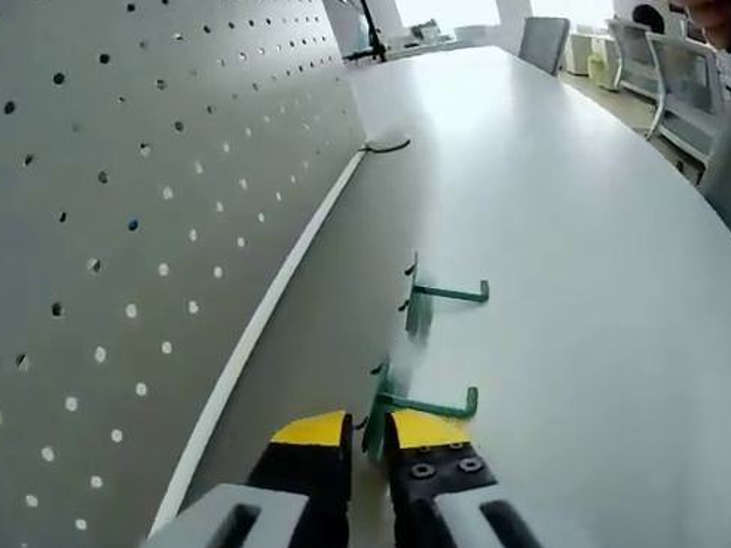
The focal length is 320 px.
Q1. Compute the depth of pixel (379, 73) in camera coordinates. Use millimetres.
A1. Roughly 1058 millimetres

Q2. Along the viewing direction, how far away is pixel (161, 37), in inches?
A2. Roughly 4.0 inches

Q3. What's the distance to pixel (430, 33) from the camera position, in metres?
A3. Roughly 2.962 metres

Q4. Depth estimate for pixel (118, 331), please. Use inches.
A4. Roughly 3.9 inches

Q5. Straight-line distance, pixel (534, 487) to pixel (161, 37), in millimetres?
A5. Roughly 261 millimetres

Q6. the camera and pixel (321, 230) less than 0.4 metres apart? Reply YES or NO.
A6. YES

